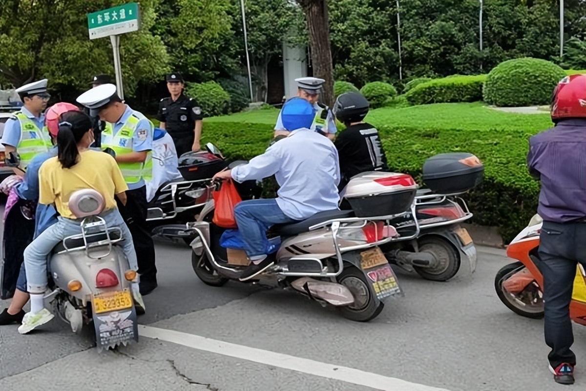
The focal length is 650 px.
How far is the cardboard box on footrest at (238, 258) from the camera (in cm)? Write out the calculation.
Edges: (226, 256), (249, 259)
Actual size ~ 18.3 cm
Size in pixels = sqrt((249 - 226)**2 + (259 - 256)**2) = 23 px
Distance = focal length * actual size / size in pixels = 650 * 18.3 / 23 = 517.2 cm
